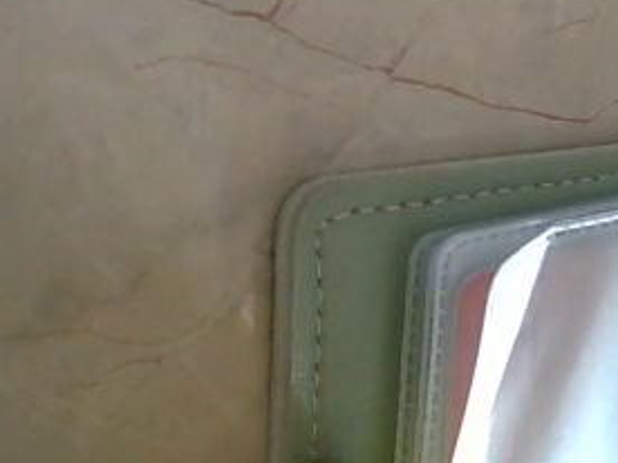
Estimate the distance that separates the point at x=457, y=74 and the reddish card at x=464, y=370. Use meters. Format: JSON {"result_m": 0.031}
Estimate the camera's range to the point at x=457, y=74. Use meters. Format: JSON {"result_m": 0.091}
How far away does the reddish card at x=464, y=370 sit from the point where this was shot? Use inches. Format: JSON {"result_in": 3.7}
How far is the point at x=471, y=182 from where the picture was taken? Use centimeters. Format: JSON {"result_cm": 9.6}
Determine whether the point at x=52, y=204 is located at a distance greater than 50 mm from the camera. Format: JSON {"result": true}
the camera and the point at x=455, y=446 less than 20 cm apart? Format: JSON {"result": true}
